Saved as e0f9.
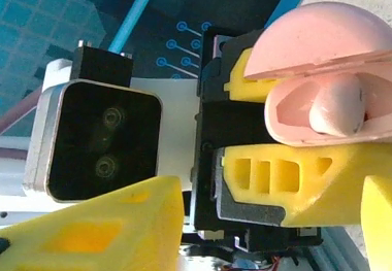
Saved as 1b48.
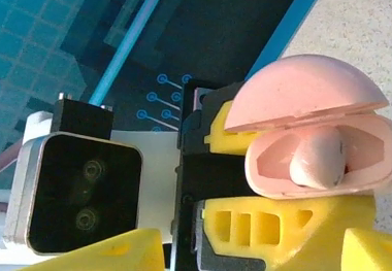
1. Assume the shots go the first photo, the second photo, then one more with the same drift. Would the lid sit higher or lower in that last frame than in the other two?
lower
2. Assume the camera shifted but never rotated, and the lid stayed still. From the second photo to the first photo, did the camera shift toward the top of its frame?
no
